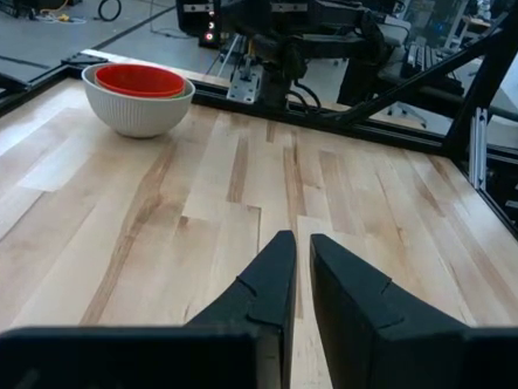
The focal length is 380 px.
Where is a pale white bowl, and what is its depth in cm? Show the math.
Pixel: (142, 117)
Endpoints: (88, 96), (186, 112)
Apparent span = √((186 - 88)² + (112 - 96)²) = 99 px
Actual span ≈ 12.5 cm
Distance = focal length · actual span / apparent span = 380 · 12.5 / 99 = 48.0 cm
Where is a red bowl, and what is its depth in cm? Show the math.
Pixel: (137, 80)
Endpoints: (96, 76), (184, 85)
Apparent span = √((184 - 96)² + (85 - 76)²) = 88 px
Actual span ≈ 12.0 cm
Distance = focal length · actual span / apparent span = 380 · 12.0 / 88 = 51.8 cm
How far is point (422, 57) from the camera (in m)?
1.04
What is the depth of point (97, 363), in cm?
3.6
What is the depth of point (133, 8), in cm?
509.5
